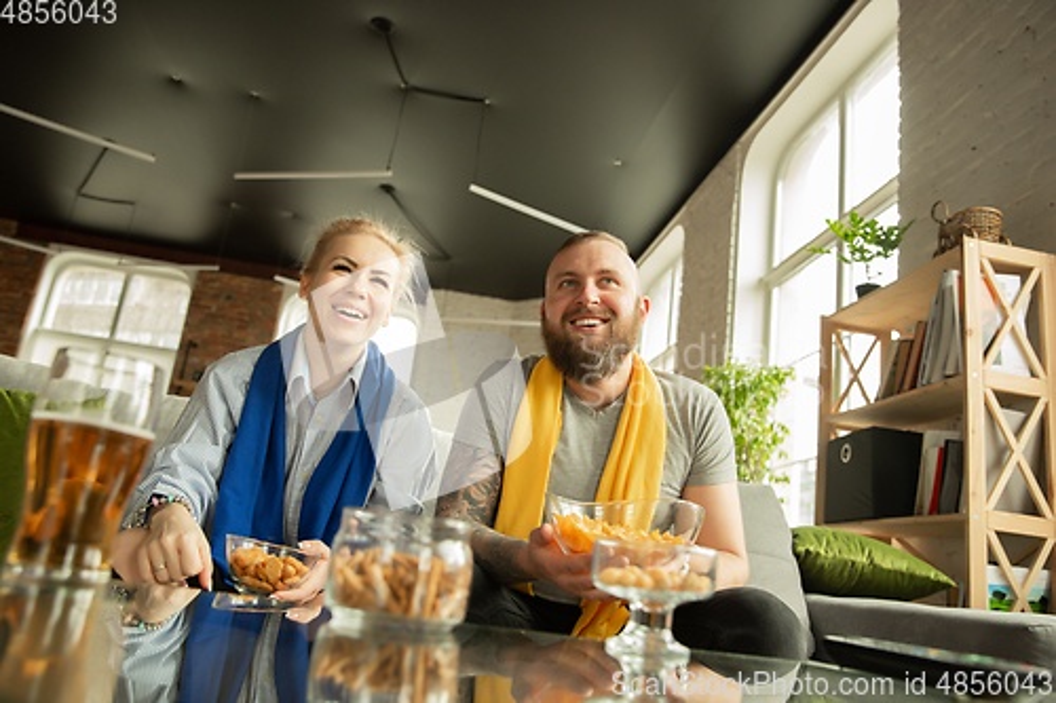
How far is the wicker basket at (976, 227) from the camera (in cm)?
247.1
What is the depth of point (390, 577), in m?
0.573
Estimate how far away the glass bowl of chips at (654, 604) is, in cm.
67.6
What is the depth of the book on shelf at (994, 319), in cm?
234.0
